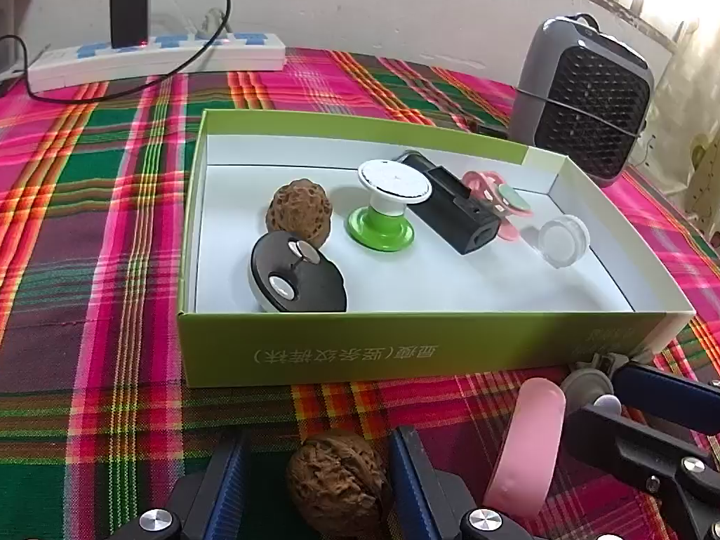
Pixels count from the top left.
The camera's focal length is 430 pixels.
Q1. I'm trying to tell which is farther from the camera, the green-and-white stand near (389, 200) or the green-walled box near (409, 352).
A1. The green-and-white stand.

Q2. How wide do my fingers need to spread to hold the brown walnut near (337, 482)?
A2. About 2.6 centimeters.

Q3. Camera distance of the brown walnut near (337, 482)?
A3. About 10.7 centimeters.

